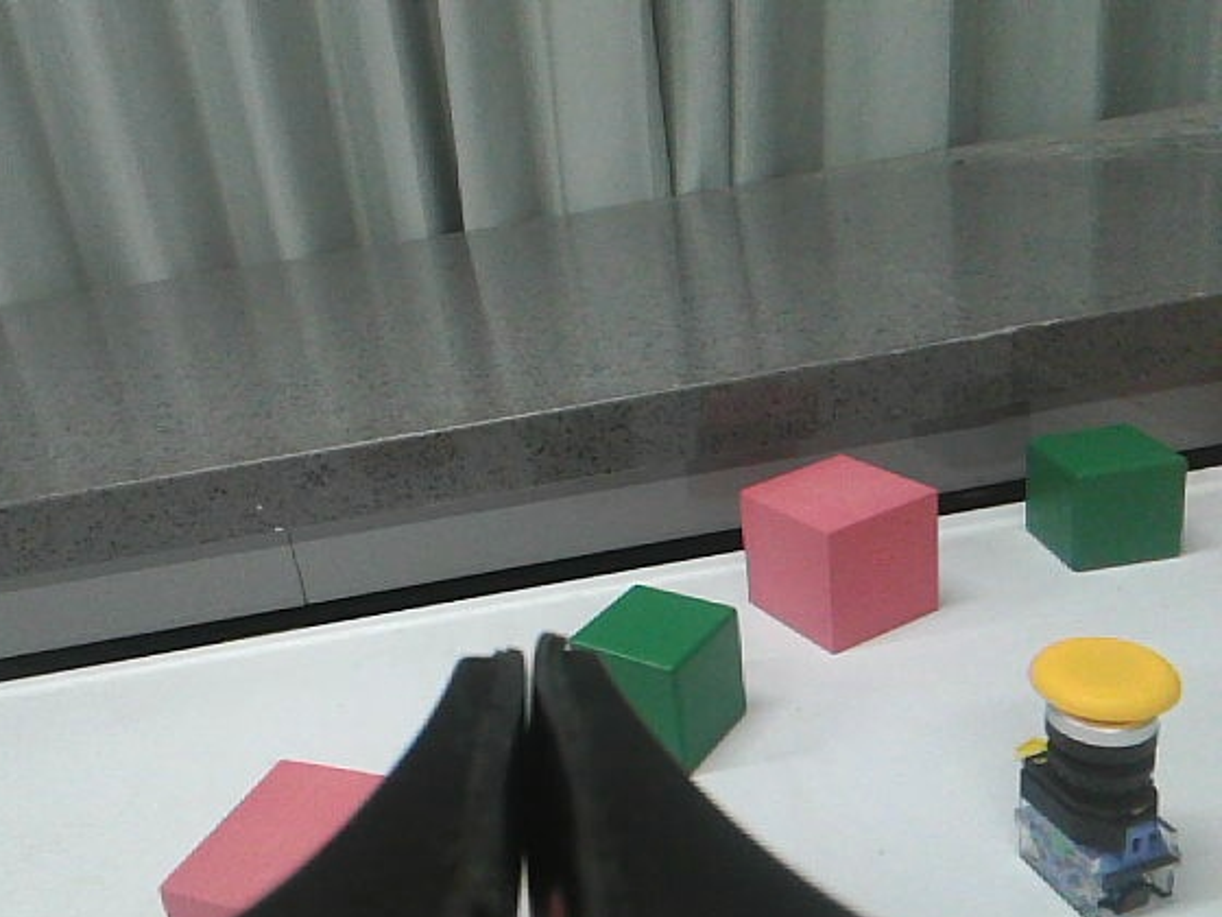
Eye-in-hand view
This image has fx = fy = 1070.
object width the pink cube near <836, 529>:
3.2 inches
estimated depth of the pink cube near <836, 529>:
17.5 inches
